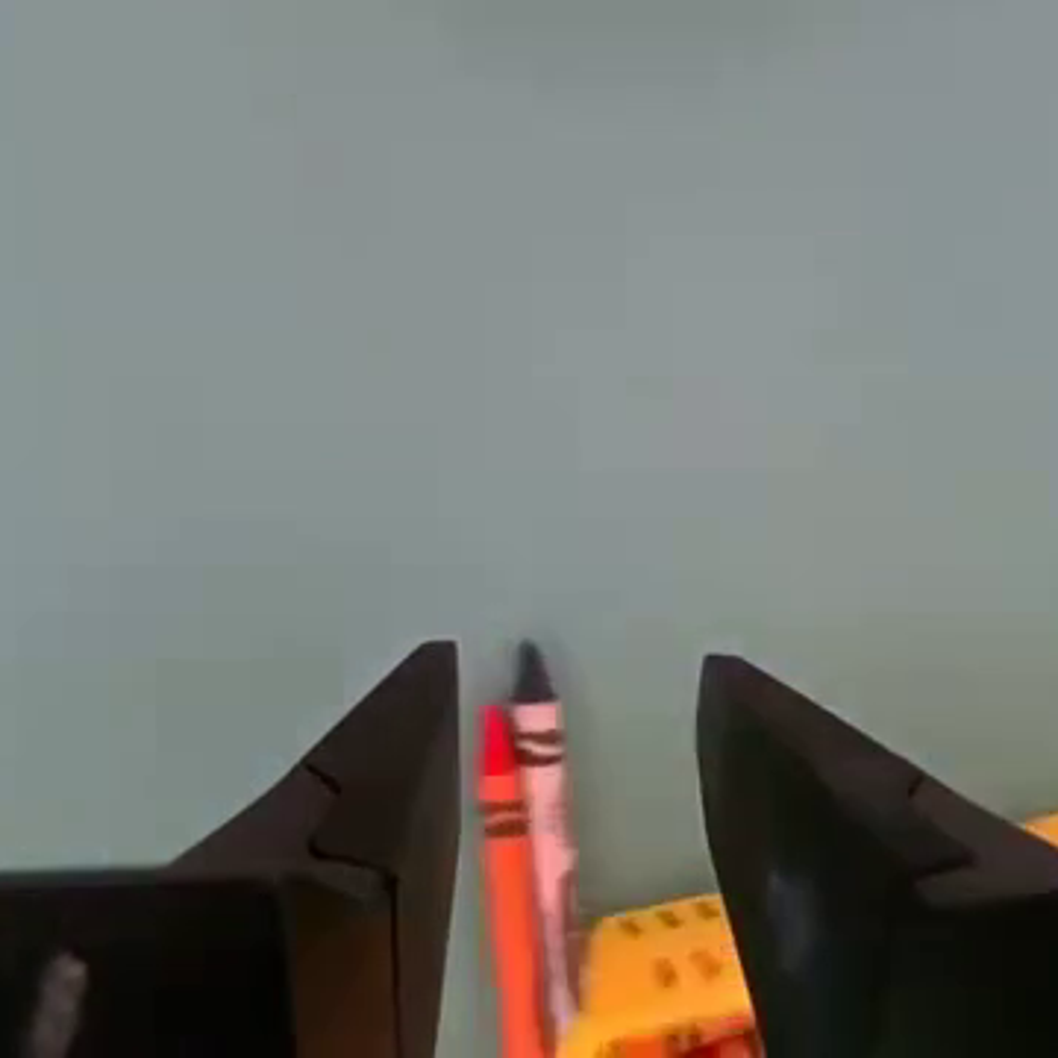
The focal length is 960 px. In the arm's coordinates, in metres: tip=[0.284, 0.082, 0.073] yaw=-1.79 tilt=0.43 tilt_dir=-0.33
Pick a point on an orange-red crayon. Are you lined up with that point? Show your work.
Orange-red crayon: pixel (501, 797)
Where the gripper would land: (532, 657)
Error right in the image ≈ -0.006 m
Error up in the image ≈ -0.026 m
Image right, in the arm's axes = (cos(yaw), sin(yaw)) = (cos(-1.79), sin(-1.79)) = (-0.217, -0.976)
Image up, in the arm's axes = (-sin(yaw), cos(yaw)) = (0.976, -0.217)
Move = error right · image right + error up · image up = -0.006 · (-0.217, -0.976) + (-0.026) · (0.976, -0.217) = (-0.024, 0.011) m
Target = tip + move = (0.284, 0.082) + (-0.024, 0.011) = (0.260, 0.093) m
Distance to move = √((-0.024)² + 0.011²) = 0.026 m
Lined up (within 0.02 m)? 0.026 ≥ 0.02, so no
